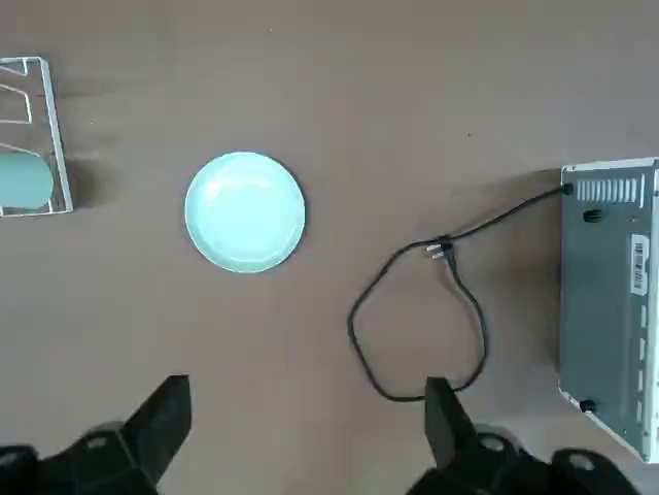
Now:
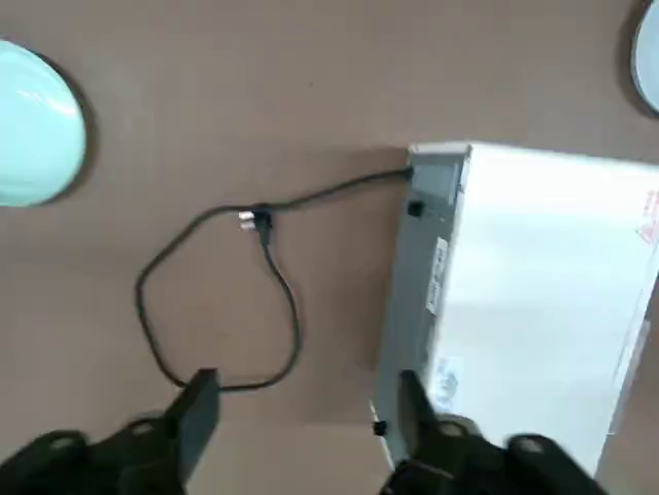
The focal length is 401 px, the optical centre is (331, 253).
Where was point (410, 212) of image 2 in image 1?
[585, 220]
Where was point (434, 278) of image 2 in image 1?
[635, 267]
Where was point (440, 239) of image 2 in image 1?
[635, 235]
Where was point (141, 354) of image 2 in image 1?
[357, 377]
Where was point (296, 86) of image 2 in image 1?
[458, 138]
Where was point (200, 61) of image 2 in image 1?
[382, 135]
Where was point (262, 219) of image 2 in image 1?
[448, 248]
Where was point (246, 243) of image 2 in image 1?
[429, 269]
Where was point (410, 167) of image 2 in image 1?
[568, 184]
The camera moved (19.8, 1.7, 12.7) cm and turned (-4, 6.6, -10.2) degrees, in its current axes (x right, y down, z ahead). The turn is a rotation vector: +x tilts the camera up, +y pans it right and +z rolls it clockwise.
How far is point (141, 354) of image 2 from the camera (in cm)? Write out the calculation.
Match in image 1: (357, 377)
Lens distortion: small
Corrected for the turn = (357, 377) rotated by (4, -6.6, 10.2) degrees = (291, 346)
Parallax in x = 291 - 141 = 150 px
Pixels from centre = 291 - 331 = -40 px
Depth = (focal length * move right - pixels from centre * move ahead) / parallax = (401 * 19.8 - (-40) * 12.7) / 150 = (7939.8 - (-508)) / 150 = 8447.8 / 150 = 56.3 cm
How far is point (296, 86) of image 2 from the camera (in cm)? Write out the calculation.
Match in image 1: (458, 138)
Lens distortion: small
Corrected for the turn = (458, 138) rotated by (4, -6.6, 10.2) degrees = (431, 132)
Parallax in x = 431 - 296 = 135 px
Pixels from centre = 431 - 331 = 100 px
Depth = (focal length * move right - pixels from centre * move ahead) / parallax = (401 * 19.8 - 100 * 12.7) / 135 = (7939.8 - 1270) / 135 = 6669.8 / 135 = 49.4 cm
